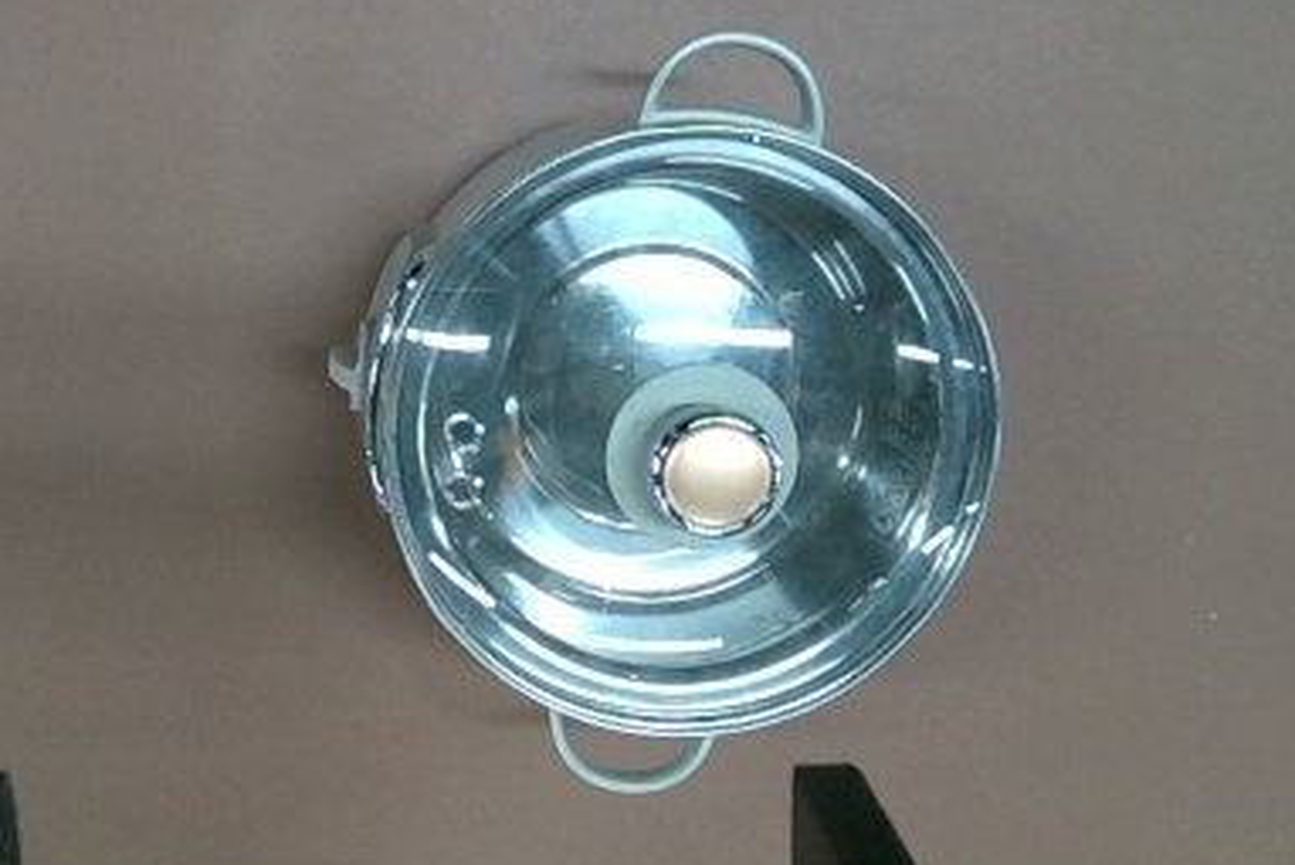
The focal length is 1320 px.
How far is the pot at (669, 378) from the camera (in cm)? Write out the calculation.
Real size: about 24.0 cm
Opposite edges: (423, 590), (937, 247)
Size in the image = sqrt((937 - 423)^2 + (590 - 247)^2) = 618 px
Depth = focal length * real size / size in the image = 1320 * 24.0 / 618 = 51.3 cm
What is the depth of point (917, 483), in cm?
53.9
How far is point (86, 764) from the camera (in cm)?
64.9
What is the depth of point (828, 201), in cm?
50.4
